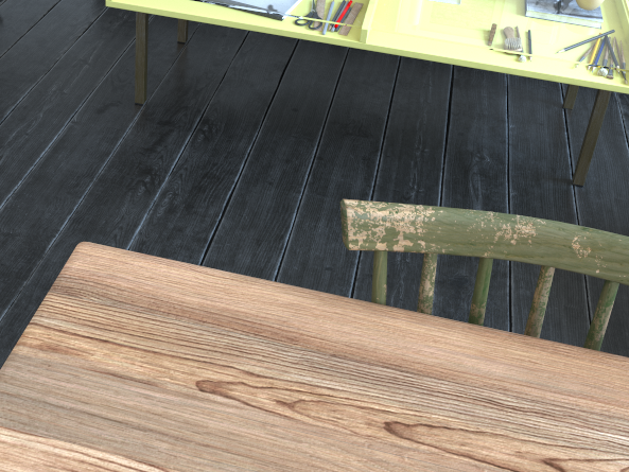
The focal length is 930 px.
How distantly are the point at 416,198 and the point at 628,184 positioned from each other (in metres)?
0.62

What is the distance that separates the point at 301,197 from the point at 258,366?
4.92 feet

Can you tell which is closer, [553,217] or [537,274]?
[537,274]

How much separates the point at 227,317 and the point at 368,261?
49.6 inches

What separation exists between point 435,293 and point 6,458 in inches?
57.0

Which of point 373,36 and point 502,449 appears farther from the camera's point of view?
point 373,36

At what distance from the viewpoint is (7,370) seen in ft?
3.03

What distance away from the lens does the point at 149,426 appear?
894 millimetres

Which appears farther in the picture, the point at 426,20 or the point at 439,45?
the point at 426,20

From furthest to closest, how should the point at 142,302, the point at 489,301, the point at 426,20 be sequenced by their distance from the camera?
the point at 426,20, the point at 489,301, the point at 142,302

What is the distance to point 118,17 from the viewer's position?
3.12 m

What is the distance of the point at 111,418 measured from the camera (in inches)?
35.3

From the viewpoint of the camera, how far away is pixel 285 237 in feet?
7.50

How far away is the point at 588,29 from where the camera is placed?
1179 centimetres

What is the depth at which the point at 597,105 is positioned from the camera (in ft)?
8.02

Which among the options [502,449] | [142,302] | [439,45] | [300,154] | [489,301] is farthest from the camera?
[300,154]

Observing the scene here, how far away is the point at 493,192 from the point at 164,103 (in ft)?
3.16

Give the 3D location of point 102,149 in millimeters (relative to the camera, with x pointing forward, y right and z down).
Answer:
(2487, -571, -230)

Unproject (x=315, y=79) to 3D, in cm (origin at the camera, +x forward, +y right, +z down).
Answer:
(292, 1, -49)

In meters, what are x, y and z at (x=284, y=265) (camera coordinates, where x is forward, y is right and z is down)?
(2.21, -0.07, 0.07)

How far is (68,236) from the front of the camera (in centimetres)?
219

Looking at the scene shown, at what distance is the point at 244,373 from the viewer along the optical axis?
0.96 m

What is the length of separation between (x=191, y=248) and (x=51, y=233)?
0.33 metres
